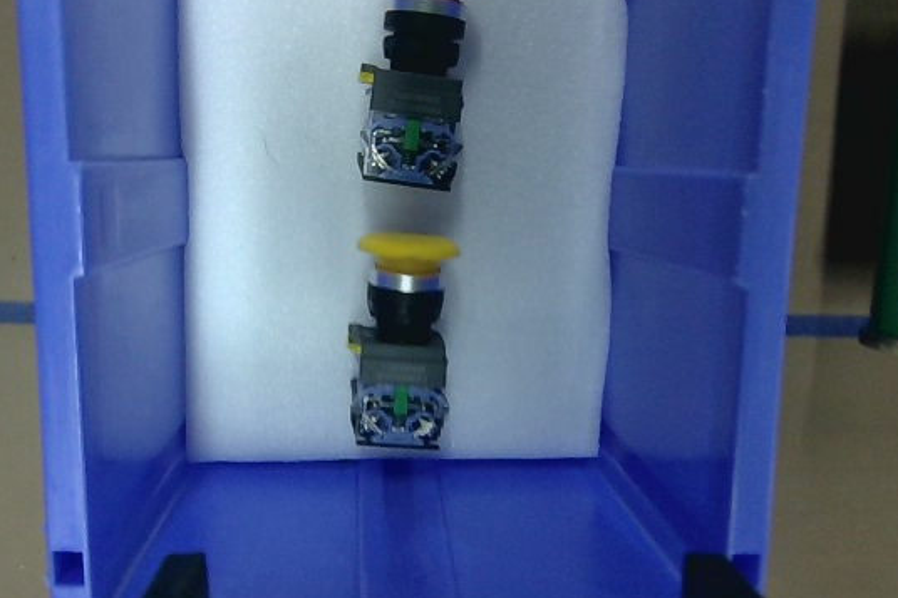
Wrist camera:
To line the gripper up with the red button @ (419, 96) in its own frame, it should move 0.4 centimetres to the left and 11.1 centimetres up.
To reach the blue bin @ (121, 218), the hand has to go left.
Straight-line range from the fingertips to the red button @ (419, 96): 16.6 centimetres.
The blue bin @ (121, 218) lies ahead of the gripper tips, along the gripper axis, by 7.9 centimetres.
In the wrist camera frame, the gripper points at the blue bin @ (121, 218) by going up.
